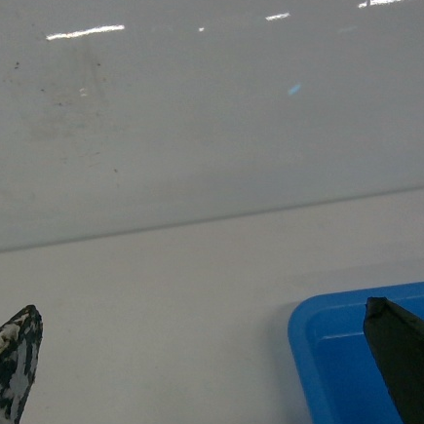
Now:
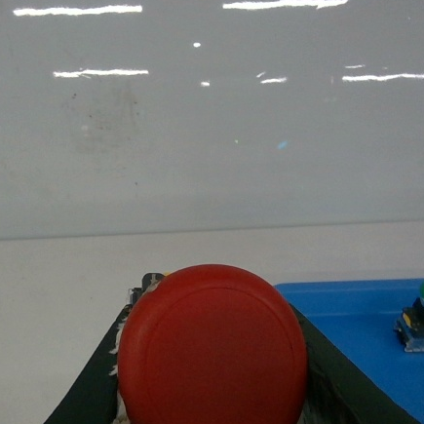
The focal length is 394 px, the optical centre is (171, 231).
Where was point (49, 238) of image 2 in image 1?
[17, 249]
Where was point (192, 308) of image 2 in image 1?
moved
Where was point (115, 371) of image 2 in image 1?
on the gripper
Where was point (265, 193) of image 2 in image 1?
[282, 165]
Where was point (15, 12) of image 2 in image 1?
out of view
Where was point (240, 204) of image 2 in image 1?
[251, 182]
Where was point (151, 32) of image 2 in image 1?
out of view
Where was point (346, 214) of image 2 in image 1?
[388, 181]
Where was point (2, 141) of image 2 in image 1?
out of view
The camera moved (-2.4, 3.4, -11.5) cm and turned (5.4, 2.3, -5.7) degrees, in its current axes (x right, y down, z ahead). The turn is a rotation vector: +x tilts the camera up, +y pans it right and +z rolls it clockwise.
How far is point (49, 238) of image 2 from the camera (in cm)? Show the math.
Match in image 1: (17, 249)
Lens distortion: small
Without the rotation = (17, 249) rotated by (-5.4, -2.3, 5.7) degrees = (-6, 270)
Shift in x = -6 − 49 = -55 px
Pixels from centre = -6 − 171 = -177 px
Depth = (focal length × move right − pixels from centre × move ahead) / shift = (394 × (-2.4) − (-177) × (-11.5)) / (-55) = (-945.6 − 2035.5) / (-55) = -2981.1 / (-55) = 54.2 cm
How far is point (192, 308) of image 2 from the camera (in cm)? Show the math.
Match in image 1: it moved, so can't triangulate
Estimated depth ≈ 7.0 cm
